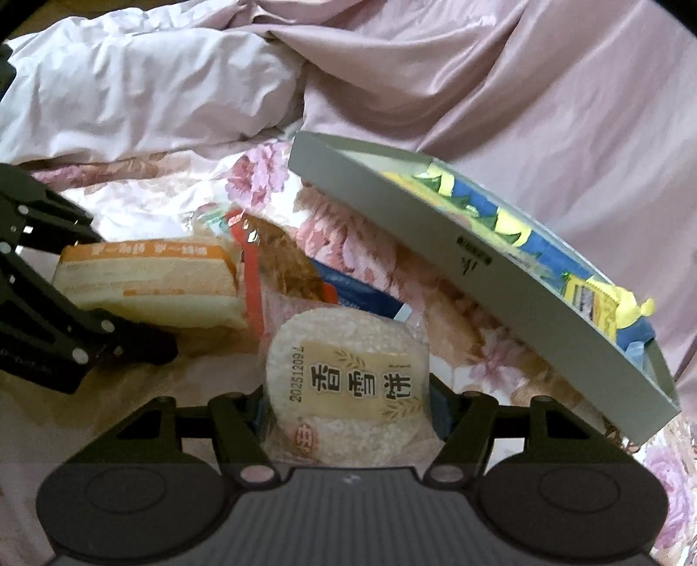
Prompt: Determine whether the spot at (476, 163) is located at a distance greater than 70 cm from the camera. (Y/N)
Response: N.

Prompt: Determine whether the spot at (256, 89) is located at a distance greater than 50 cm from the camera. (Y/N)
Response: N.

Prompt: Determine whether the spot at (613, 211) is located at a distance greater than 20 cm from the camera. (Y/N)
Response: Y.

Prompt: Determine whether the spot at (513, 188) is located at a distance greater than 20 cm from the camera. (Y/N)
Response: Y.

Prompt: Determine whether the spot at (308, 230) is located at a distance greater than 40 cm from the camera. (Y/N)
Response: N.

Prompt: Determine whether the spot at (193, 46) is located at a distance greater than 48 cm from the camera. (Y/N)
Response: N.

